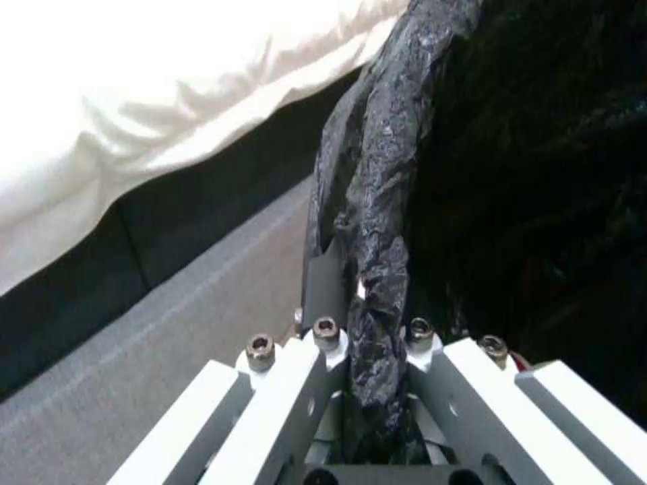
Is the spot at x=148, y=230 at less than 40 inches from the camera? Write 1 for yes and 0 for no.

1

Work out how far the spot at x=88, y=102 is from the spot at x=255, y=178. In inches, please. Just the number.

9.8

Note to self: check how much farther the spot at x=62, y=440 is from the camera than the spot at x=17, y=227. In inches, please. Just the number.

3.7

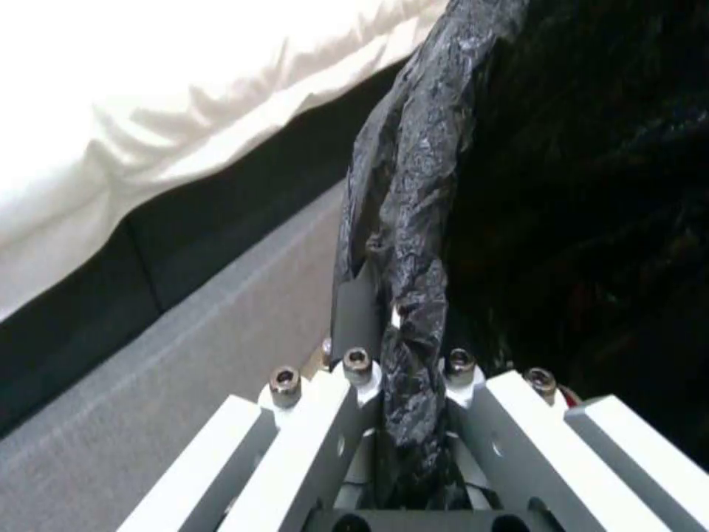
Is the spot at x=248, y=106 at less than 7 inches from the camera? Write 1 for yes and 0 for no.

0

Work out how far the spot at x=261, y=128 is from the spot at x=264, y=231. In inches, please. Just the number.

5.1

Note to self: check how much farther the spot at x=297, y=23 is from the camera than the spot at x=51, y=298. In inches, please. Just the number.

3.0

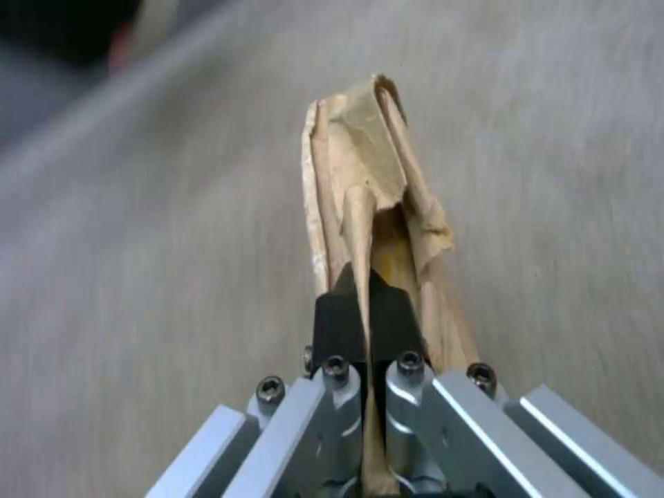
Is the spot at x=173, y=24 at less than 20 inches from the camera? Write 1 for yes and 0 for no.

0

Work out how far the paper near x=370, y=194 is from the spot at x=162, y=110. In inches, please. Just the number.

25.2

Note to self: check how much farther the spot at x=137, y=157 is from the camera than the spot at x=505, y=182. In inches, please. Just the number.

10.8

